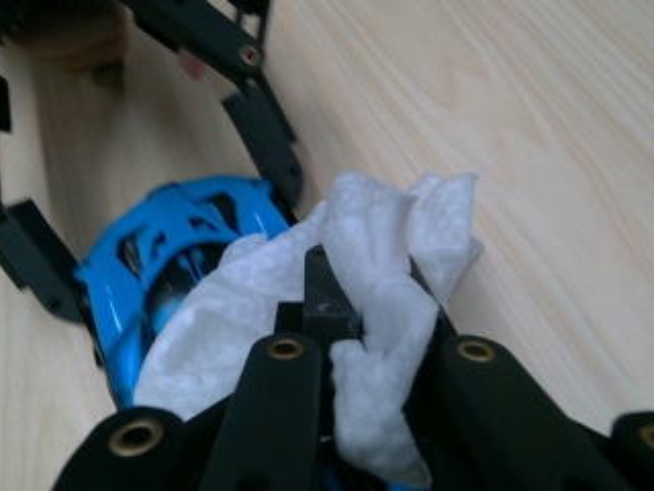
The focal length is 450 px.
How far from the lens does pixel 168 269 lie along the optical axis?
12.5cm

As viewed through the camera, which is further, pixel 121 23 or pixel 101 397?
pixel 121 23

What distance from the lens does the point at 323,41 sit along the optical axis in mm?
198

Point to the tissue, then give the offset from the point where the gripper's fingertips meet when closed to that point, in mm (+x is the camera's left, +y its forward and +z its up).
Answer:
[389, 266], offset (-7, -32, 3)

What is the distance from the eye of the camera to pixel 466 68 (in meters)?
0.19

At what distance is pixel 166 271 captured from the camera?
0.409 ft

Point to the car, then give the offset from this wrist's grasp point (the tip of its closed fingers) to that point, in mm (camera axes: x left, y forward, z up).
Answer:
(174, 246), offset (49, 16, 6)

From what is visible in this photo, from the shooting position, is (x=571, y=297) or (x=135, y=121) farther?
(x=135, y=121)

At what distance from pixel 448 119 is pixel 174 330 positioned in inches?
5.38

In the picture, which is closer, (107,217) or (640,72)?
(107,217)

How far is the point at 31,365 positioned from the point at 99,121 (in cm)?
10.0

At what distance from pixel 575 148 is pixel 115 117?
182 mm

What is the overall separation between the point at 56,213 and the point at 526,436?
0.553ft

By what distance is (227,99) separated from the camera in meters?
0.14

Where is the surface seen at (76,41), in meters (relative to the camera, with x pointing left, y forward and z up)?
(0.088, 0.151, 0.071)

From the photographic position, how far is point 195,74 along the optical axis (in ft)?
0.49

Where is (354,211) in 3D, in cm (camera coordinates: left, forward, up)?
(-0.5, 8.7, 0.7)

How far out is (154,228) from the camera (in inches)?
5.28

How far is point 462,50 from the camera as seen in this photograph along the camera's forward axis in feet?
0.63
